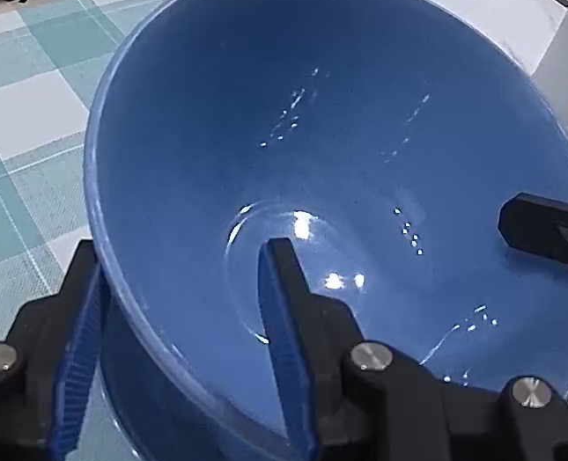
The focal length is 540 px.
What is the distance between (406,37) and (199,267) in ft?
0.379

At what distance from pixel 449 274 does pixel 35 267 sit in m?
0.221

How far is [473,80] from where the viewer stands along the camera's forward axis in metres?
0.196

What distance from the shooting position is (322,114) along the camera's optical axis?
206mm

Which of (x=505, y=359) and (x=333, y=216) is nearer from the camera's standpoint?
(x=505, y=359)

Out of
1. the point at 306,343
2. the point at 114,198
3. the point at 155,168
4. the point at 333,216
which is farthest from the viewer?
the point at 333,216

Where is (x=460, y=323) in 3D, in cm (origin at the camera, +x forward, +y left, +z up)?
(18.6, -6.3, -3.5)

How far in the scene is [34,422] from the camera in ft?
0.231

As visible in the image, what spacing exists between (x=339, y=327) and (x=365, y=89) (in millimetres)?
132

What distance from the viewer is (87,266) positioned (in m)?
0.108

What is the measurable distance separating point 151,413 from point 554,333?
135 mm

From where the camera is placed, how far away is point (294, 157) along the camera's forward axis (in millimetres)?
207

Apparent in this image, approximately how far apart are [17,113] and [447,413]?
1.200 feet

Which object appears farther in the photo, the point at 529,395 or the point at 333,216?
the point at 333,216

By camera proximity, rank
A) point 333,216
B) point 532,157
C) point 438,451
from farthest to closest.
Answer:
point 333,216, point 532,157, point 438,451

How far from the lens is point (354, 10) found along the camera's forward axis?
0.188 metres

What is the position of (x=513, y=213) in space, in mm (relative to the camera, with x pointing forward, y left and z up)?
(172, -78, 3)

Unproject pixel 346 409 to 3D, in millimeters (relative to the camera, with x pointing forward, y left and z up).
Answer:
(82, -10, -28)

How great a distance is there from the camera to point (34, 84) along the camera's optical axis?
37.3cm

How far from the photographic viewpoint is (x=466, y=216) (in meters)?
0.203

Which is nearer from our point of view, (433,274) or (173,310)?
(173,310)

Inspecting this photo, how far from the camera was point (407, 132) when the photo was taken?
21.0 centimetres

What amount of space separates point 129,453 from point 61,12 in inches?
15.23
